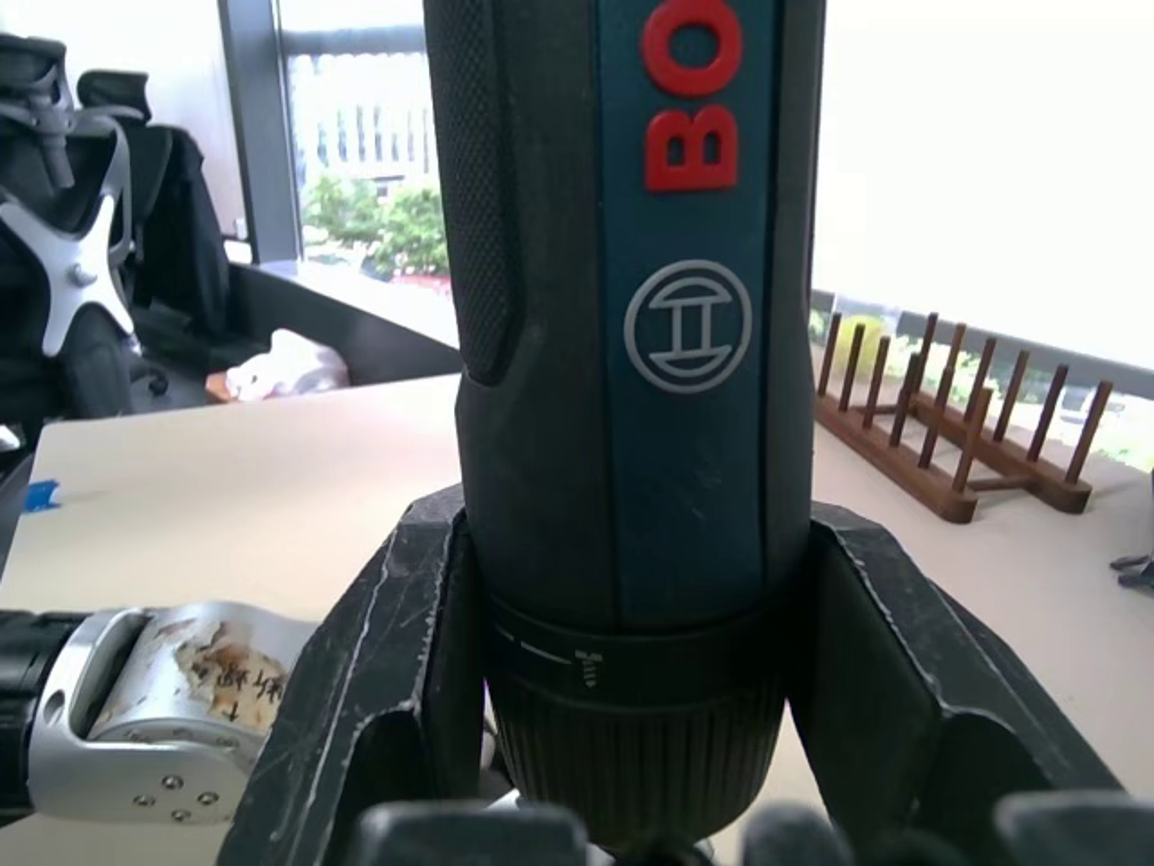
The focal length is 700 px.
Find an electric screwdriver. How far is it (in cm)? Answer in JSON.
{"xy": [626, 143], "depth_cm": 5.9}
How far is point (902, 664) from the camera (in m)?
0.060
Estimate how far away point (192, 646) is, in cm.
19.7
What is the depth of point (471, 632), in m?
0.076
